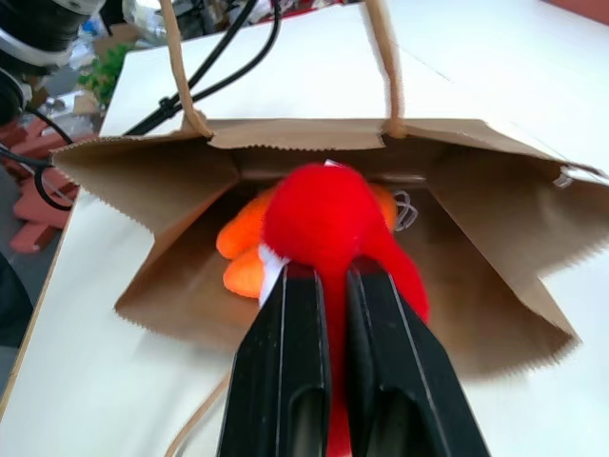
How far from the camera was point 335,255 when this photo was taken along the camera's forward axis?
0.084 m

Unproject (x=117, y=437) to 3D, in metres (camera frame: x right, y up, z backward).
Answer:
(-0.090, -0.104, -0.184)

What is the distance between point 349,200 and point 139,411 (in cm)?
16.9

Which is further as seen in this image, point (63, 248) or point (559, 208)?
point (63, 248)

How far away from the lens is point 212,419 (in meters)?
0.182

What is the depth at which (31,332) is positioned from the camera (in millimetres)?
243

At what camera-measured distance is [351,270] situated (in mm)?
80

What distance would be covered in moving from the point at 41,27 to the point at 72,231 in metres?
0.150

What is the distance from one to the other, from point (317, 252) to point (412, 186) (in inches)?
7.10

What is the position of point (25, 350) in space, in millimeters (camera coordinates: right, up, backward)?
(-172, -77, -232)

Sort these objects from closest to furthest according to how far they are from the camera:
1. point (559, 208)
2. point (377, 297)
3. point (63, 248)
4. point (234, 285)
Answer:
point (377, 297)
point (559, 208)
point (234, 285)
point (63, 248)

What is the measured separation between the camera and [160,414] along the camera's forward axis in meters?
0.187

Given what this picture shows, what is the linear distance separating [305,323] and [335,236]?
0.027m

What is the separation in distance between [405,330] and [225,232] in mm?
164

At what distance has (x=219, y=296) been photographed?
0.693 feet

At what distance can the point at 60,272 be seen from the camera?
0.900ft

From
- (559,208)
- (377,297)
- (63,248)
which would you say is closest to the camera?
(377,297)

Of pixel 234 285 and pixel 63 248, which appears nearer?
pixel 234 285

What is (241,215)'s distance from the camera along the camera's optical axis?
0.217m

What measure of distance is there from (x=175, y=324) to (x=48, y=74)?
209 mm

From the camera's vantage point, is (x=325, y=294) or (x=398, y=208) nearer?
(x=325, y=294)

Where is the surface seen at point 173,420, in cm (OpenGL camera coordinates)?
(-6.2, -9.5, -18.5)

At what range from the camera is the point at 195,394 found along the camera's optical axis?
0.626ft
